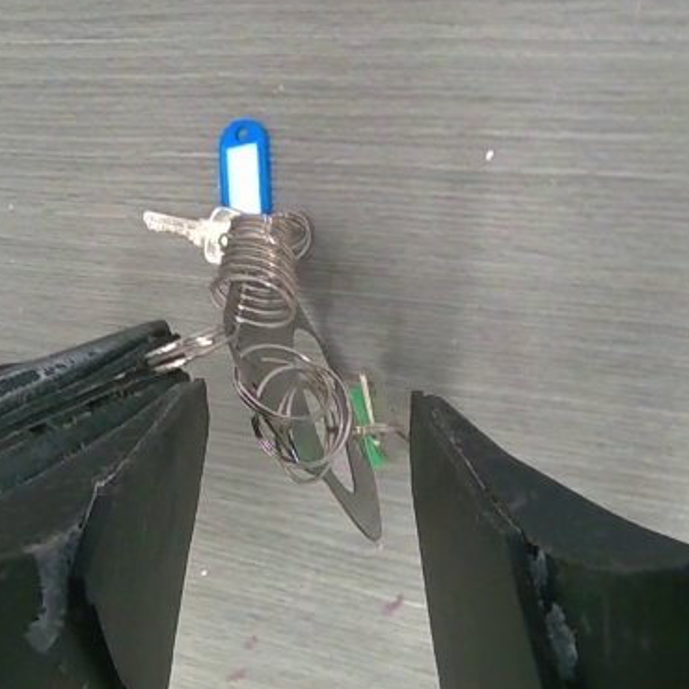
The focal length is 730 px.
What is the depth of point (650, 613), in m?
0.048
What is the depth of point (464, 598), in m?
0.095
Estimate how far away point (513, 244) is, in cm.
27.4
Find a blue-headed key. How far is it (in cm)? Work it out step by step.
Location: (244, 175)
Edges: (218, 166), (270, 166)
Size in the image = 270 - 218 = 52 px
Physical size ≈ 2.3 cm
Distance = focal length * physical size / size in the image = 730 * 2.3 / 52 = 32.3 cm
